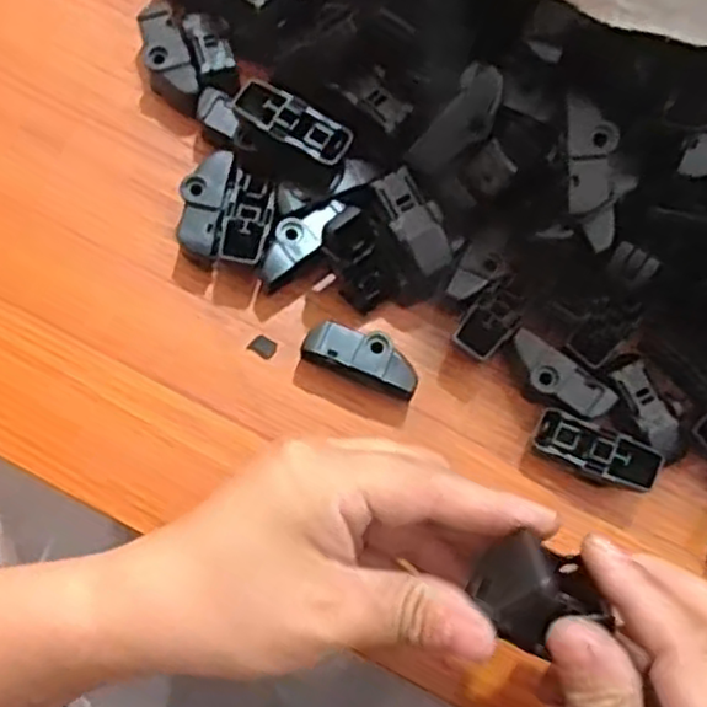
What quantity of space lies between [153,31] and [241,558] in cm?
23.1

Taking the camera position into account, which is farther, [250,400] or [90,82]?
[90,82]

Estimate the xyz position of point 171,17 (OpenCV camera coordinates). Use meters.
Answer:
(-0.076, -0.137, 0.354)

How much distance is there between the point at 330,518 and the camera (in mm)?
229

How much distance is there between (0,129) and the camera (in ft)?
1.16

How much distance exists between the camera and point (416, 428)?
333mm

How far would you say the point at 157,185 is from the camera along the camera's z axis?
35.4 centimetres

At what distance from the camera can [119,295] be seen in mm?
337

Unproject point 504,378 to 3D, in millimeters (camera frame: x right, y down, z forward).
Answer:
(59, 11, 338)

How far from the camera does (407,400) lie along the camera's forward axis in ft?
1.08

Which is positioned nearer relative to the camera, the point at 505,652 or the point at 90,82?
the point at 505,652

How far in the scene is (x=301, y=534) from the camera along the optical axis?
0.753 ft

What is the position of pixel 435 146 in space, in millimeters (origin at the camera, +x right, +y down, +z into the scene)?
(30, -76, 324)

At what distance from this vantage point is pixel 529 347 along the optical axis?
325mm

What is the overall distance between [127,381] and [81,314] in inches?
1.28

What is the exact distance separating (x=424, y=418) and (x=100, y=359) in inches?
5.16

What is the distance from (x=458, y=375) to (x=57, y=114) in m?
0.20

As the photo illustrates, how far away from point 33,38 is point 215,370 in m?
0.17

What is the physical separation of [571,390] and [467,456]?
0.05 meters

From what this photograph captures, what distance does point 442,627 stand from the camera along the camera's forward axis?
0.765 feet

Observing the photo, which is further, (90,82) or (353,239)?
(90,82)
